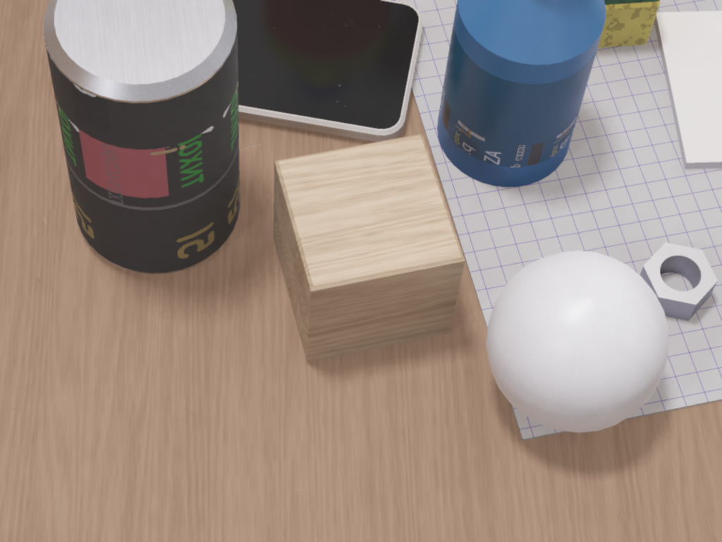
Estimate the real-world distance between the block near <366, 246> and the can near <149, 125>. Measure in inches. Reply in plain English. About 3.6 inches.
What is the distance between the camera and the nut near <686, 267> (inches)? Reply in plain English. Maybe 25.6 inches.
Is pixel <562, 199> nearer the camera than the can near <149, 125> is? (Y/N) N
